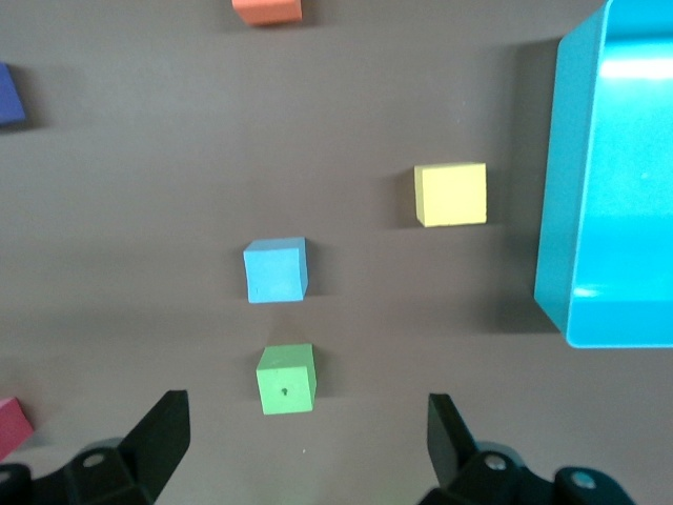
the orange cube at (263, 16) side-to-side offset	64 millimeters to the left
fingertips to the orange cube at (263, 16) along approach axis	282 millimeters
up/down move to align with the orange cube at (263, 16) (tool frame)	272 millimeters up
